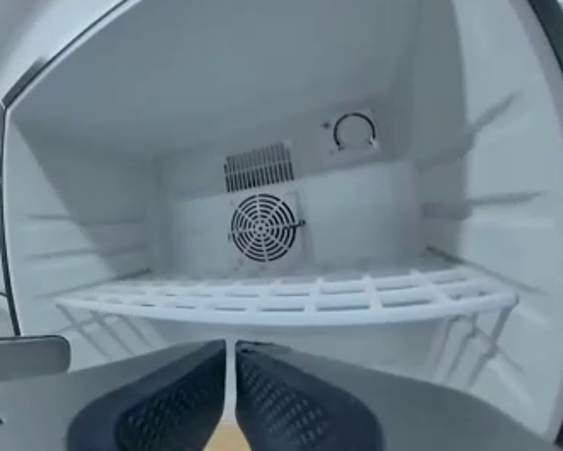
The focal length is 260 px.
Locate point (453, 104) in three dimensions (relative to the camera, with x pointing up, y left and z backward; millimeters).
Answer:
(73, -111, -144)

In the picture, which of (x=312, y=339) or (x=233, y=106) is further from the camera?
(x=312, y=339)

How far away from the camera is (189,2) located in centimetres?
11.7

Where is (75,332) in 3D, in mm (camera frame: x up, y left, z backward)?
(-120, 214, -209)

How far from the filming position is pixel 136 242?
31.6 cm

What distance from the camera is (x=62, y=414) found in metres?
0.039

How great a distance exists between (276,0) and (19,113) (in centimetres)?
24.9

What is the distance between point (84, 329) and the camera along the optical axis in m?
0.220

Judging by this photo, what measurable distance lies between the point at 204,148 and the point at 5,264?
27.2cm

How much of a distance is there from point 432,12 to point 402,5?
0.084ft

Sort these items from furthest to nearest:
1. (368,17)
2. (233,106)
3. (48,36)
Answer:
(48,36) > (233,106) > (368,17)

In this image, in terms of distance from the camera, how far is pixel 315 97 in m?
0.267

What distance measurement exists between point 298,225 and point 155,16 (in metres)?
0.243

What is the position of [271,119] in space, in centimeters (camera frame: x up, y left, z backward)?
(12.9, 1.0, -30.1)

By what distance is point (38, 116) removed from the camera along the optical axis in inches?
6.56

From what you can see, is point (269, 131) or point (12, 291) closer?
point (12, 291)

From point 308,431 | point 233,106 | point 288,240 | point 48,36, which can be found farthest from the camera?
point 48,36

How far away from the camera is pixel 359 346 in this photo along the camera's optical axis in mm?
296

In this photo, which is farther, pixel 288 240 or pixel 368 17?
pixel 288 240

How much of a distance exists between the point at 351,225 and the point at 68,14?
173.5cm

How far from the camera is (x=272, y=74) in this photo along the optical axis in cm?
21.1

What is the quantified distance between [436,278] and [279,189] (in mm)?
195

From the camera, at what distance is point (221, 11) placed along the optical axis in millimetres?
130
